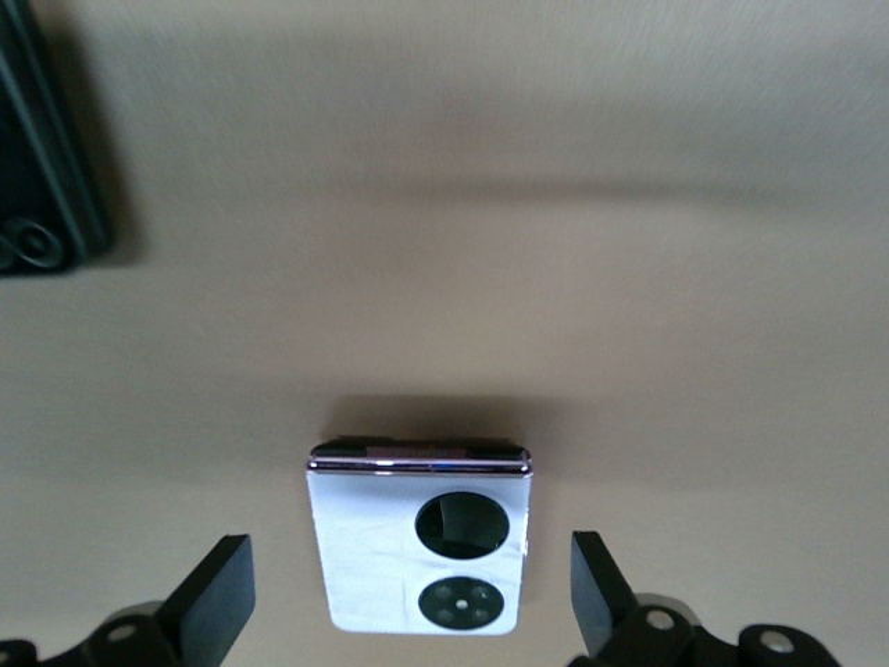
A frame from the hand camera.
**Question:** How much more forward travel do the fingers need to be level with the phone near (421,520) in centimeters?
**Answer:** 1.8 cm.

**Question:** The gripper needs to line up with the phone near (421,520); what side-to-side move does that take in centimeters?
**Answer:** Right: 0.1 cm.

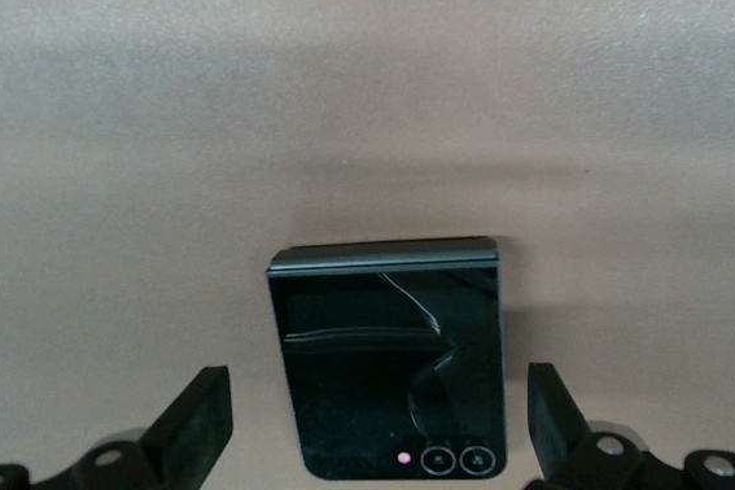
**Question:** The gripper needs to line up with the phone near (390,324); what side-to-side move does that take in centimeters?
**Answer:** Right: 0.3 cm.

